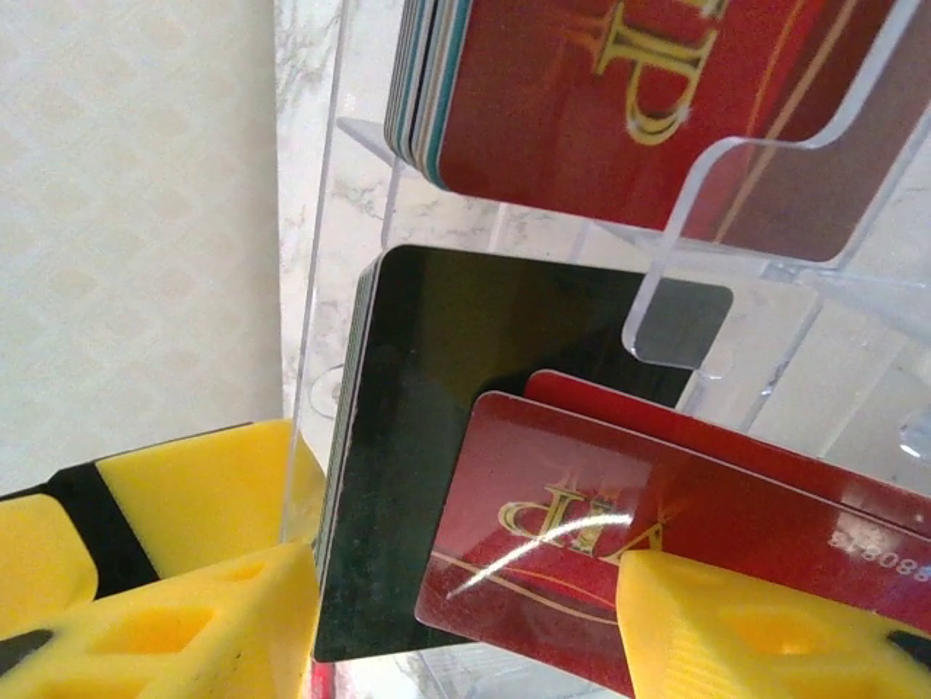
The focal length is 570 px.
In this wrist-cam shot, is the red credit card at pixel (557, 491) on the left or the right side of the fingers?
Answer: right
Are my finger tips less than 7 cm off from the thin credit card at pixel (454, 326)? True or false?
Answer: true
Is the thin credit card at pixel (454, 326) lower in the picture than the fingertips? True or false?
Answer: false
